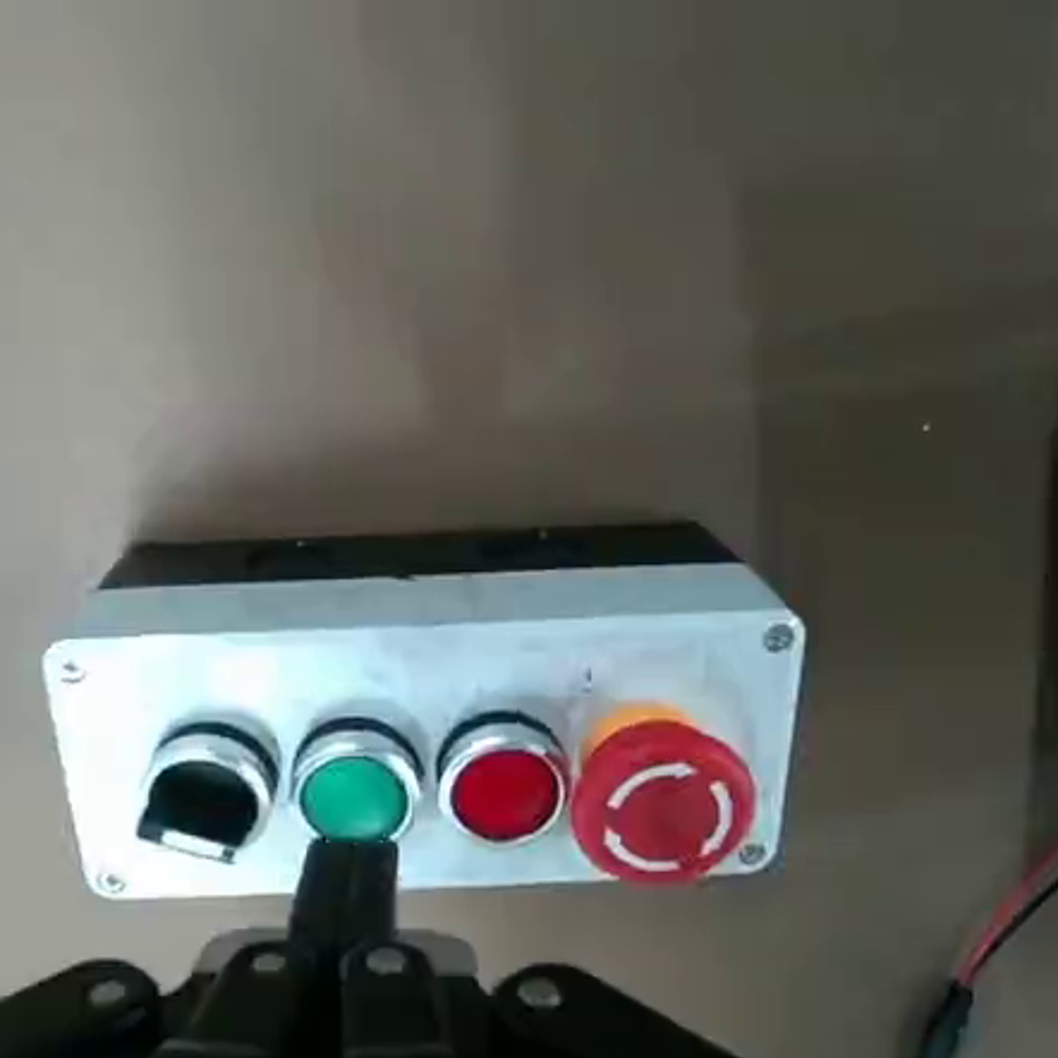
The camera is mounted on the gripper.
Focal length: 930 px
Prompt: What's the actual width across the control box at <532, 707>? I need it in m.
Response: 0.09 m.

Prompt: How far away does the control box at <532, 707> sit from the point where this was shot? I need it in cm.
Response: 21 cm.

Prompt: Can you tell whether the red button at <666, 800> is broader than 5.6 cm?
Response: No.

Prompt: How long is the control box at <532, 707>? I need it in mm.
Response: 168 mm.

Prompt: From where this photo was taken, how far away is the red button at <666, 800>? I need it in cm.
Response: 19 cm.

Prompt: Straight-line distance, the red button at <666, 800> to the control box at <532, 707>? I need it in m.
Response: 0.03 m.

